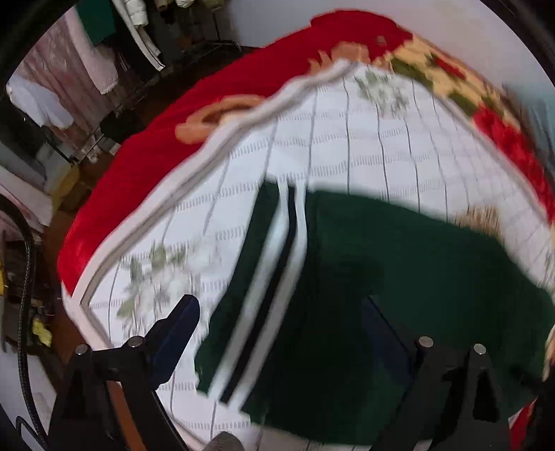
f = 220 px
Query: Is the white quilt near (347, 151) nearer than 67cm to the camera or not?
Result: Yes.
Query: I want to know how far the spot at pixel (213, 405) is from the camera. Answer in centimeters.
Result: Roughly 17.9cm.
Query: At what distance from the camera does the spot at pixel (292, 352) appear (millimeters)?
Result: Roughly 197mm.
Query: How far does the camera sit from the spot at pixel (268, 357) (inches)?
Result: Roughly 7.8in.
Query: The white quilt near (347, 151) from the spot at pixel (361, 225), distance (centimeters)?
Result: Roughly 11.1cm.
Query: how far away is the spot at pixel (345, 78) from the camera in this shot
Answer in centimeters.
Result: Roughly 33.6cm.
